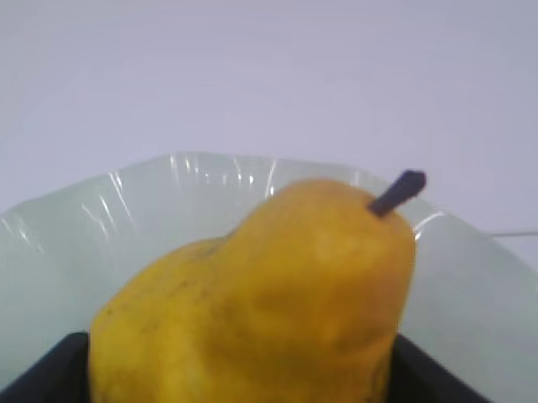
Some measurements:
Operator check: the plate seen at (29, 280) left or right of TCP?
left

